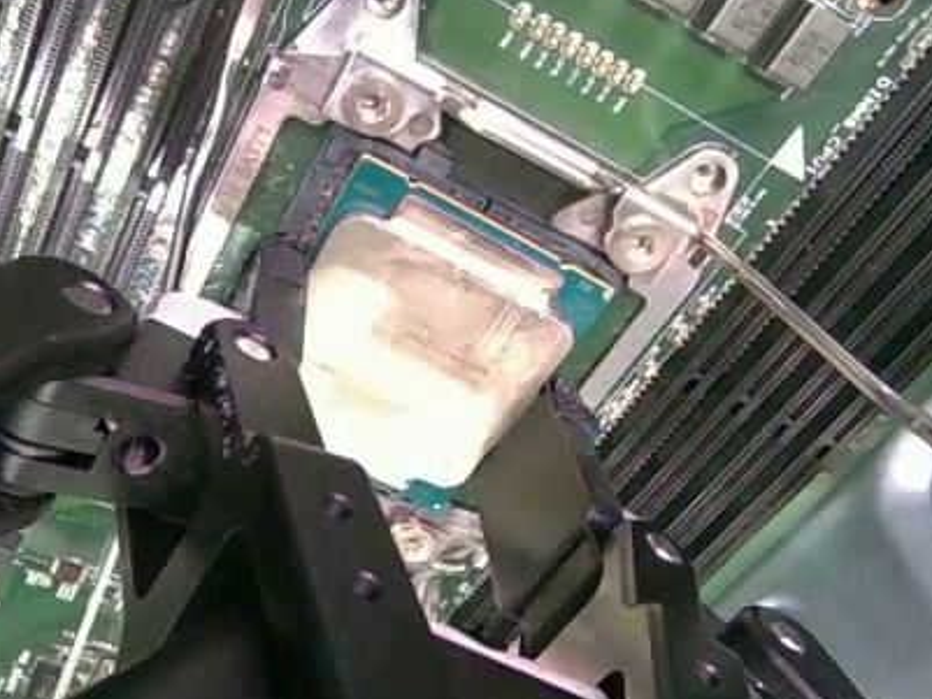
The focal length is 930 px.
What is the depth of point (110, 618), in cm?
19.7
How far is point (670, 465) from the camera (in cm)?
17.0
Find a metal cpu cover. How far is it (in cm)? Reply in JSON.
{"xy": [438, 330], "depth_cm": 14.3}
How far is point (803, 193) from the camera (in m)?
0.14
